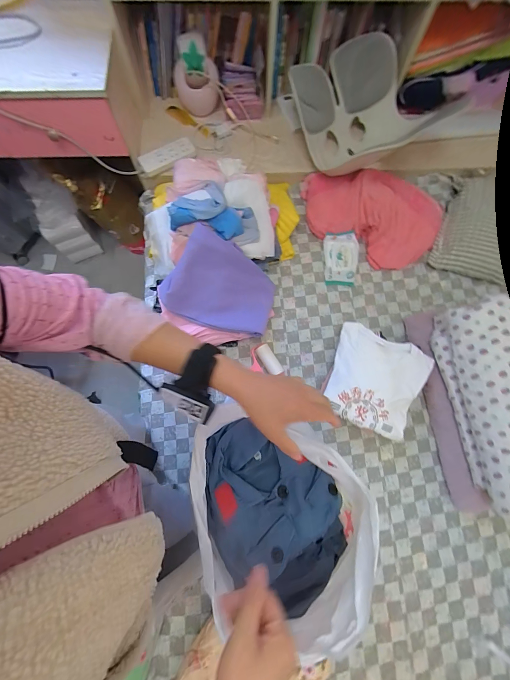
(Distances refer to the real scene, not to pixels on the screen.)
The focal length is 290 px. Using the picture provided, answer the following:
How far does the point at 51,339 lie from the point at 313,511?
46.1 cm

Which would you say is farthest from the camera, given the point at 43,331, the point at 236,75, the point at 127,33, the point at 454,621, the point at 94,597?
the point at 236,75

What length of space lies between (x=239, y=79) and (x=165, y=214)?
598 mm

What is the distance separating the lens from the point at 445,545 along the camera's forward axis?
758 millimetres

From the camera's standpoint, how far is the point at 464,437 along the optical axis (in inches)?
28.70

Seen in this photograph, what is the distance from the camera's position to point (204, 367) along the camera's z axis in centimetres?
34.0

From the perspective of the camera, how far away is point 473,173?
100.7 centimetres

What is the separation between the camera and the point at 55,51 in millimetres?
761

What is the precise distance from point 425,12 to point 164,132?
0.870m

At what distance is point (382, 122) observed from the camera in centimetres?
102.1

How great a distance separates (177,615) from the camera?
0.694 meters

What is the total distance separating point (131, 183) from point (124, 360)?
1113 millimetres

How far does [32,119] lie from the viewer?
78.9 centimetres

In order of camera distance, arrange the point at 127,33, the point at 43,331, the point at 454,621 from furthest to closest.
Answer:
the point at 127,33, the point at 454,621, the point at 43,331

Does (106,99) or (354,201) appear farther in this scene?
(354,201)

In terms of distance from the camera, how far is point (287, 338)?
903mm

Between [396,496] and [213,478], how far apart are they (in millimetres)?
588

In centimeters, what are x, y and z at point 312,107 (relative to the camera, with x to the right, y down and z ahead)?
(18.4, -74.3, 91.5)

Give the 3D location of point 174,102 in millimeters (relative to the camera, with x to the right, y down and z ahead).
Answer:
(-298, -884, 1065)

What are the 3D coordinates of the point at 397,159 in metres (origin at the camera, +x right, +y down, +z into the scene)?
(0.526, -0.665, 1.056)

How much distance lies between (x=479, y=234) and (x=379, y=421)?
2.321ft

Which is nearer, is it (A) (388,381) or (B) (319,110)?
(A) (388,381)
